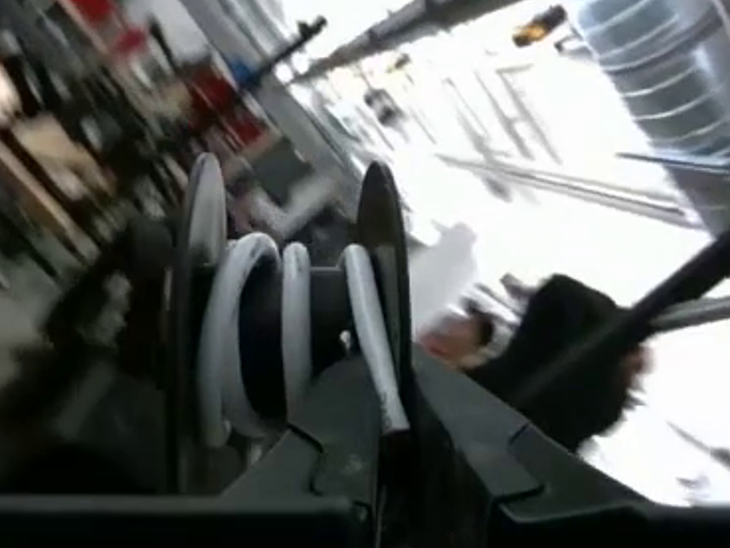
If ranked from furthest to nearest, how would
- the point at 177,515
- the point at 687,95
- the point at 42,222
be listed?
the point at 687,95
the point at 42,222
the point at 177,515

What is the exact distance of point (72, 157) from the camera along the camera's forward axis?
230.5 centimetres

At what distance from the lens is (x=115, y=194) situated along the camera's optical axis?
97.44 inches

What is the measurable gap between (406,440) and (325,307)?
0.03 metres

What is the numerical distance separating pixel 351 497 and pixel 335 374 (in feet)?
0.11

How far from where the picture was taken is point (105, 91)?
314.5 centimetres

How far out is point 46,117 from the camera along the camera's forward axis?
7.344 ft

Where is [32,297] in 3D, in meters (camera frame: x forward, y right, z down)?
(3.110, -1.679, 0.121)

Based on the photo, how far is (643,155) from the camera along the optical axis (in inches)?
114.11

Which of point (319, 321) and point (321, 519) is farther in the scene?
point (319, 321)

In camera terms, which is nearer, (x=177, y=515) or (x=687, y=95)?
(x=177, y=515)

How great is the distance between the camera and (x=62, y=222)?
2.09 m

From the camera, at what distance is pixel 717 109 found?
2.52 meters

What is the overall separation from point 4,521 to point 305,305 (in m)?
0.07

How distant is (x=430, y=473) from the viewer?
0.08 meters

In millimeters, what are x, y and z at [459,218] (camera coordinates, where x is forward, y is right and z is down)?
(5494, 792, -471)

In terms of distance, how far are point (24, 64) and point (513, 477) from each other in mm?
2387

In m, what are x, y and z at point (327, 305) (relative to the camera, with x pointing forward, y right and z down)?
(0.109, -0.007, 0.005)

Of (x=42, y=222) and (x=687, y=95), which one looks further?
(x=687, y=95)

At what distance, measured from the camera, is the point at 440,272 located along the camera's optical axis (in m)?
5.38

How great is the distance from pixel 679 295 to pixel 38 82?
208.7 centimetres

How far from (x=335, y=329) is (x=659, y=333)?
700mm

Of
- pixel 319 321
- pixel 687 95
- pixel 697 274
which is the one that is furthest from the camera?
pixel 687 95
